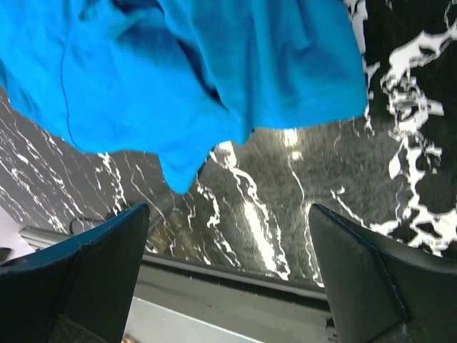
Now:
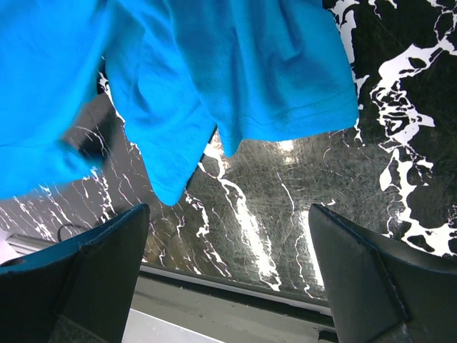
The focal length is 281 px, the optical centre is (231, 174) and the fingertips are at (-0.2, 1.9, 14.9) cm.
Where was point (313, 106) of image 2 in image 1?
[324, 95]
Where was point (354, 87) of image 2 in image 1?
[364, 77]
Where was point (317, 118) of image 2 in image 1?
[327, 107]
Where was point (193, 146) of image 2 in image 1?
[206, 136]
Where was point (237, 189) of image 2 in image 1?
[248, 179]
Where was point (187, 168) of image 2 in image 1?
[199, 157]
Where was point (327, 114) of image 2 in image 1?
[337, 103]
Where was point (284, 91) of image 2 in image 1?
[296, 80]
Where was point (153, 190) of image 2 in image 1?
[165, 181]
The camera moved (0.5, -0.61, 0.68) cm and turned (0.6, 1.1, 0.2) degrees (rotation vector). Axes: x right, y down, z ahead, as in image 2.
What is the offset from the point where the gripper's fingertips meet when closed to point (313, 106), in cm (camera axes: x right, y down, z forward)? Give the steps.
Same point in image 1: (324, 95)
Lens distortion: small
With the camera's turn undone = (324, 95) rotated by (-0.6, -1.1, -0.2) degrees = (318, 98)
Shift in y = 98 − 106 = -8 px, too small to triangulate
Depth by eye ≈ 15.6 cm
Right of the camera = (x − centre x) × depth ÷ focal length = (313 − 231) × 15.6 ÷ 281 = 4.6 cm
Down from the camera = (y − centre y) × depth ÷ focal length = (106 − 174) × 15.6 ÷ 281 = -3.8 cm
From the fingertips = (right, down, depth) − fingertips = (4.6, -3.8, 15.6) − (-0.2, 1.9, 14.9) = (4.8, -5.7, 0.7) cm
If I closed now, would that point be between the fingertips? no
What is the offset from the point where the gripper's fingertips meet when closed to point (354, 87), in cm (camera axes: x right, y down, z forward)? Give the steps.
Same point in image 1: (364, 77)
Lens distortion: small
With the camera's turn undone = (364, 77) rotated by (-0.6, -1.1, -0.2) degrees = (357, 81)
Shift in y = 81 − 87 = -6 px, too small to triangulate
Depth by eye ≈ 14.3 cm
Right of the camera = (x − centre x) × depth ÷ focal length = (354 − 231) × 14.3 ÷ 281 = 6.3 cm
Down from the camera = (y − centre y) × depth ÷ focal length = (87 − 174) × 14.3 ÷ 281 = -4.4 cm
From the fingertips = (right, down, depth) − fingertips = (6.3, -4.4, 14.3) − (-0.2, 1.9, 14.9) = (6.5, -6.3, -0.6) cm
If I closed now, would that point be between the fingertips? no
